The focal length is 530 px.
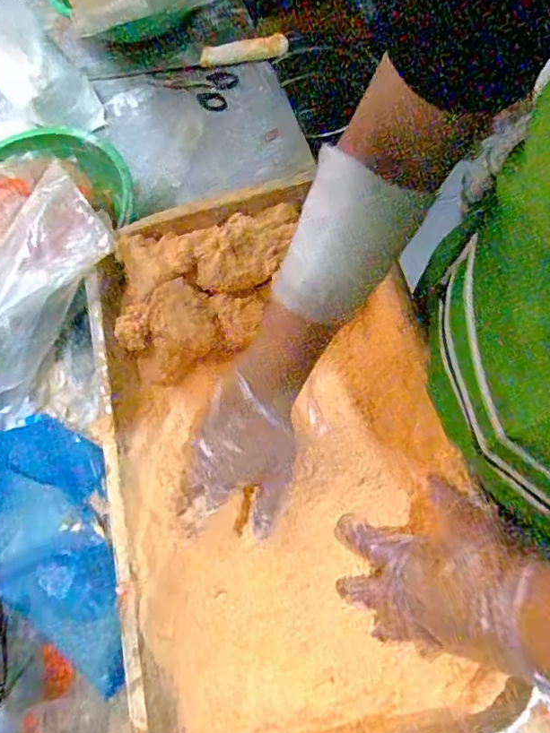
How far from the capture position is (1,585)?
1.912 feet

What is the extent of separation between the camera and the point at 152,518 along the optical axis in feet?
1.776

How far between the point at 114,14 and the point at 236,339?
0.619 m

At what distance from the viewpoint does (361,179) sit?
39.1 cm

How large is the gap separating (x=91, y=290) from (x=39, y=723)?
1.354 ft

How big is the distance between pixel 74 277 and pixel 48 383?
0.622 feet

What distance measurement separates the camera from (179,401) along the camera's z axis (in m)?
0.623

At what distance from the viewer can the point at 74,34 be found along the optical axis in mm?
799

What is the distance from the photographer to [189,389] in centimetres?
62.4

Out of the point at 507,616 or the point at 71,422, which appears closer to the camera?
the point at 507,616

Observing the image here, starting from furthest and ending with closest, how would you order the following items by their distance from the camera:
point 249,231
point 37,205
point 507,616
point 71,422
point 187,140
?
point 187,140 > point 71,422 > point 249,231 > point 37,205 > point 507,616

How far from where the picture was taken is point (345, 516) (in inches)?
20.92

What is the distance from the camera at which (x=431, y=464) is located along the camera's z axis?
52.4 centimetres

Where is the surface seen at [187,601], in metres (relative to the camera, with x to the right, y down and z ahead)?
(-0.085, 0.220, 0.562)

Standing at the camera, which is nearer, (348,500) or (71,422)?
(348,500)

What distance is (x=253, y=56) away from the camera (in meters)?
0.788

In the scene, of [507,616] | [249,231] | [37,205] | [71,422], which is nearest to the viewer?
[507,616]

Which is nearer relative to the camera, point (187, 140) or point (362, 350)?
point (362, 350)

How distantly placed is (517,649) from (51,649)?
437 millimetres

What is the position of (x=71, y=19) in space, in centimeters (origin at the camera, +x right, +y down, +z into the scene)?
(-33.2, -56.6, 77.4)

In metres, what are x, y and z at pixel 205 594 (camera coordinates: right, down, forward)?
(-0.068, 0.215, 0.567)

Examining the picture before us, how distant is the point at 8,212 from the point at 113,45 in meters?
0.460

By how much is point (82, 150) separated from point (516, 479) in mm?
661
